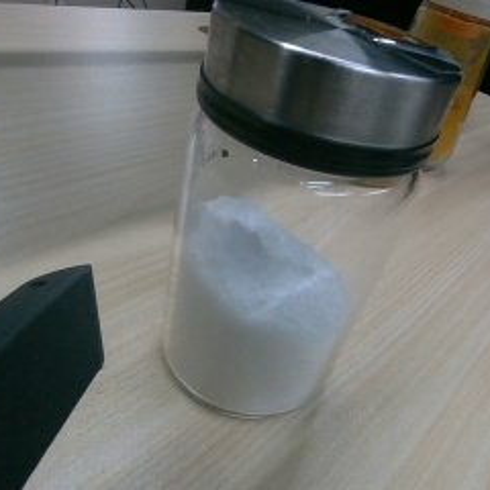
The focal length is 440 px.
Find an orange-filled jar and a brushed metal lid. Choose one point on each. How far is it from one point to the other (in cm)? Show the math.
Orange-filled jar: at (458, 25), depth ≈ 34.5 cm
Brushed metal lid: at (325, 92), depth ≈ 10.1 cm
Gap across the image ≈ 19.1 cm
Depth gap = 34.5 − 10.1 = 24.4 cm
Total distance = √(gap across the image² + depth gap²) = √(19.1² + 24.4²) = 31.0 cm
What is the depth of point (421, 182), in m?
0.389
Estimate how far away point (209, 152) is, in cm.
12.5
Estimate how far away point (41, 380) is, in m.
0.071
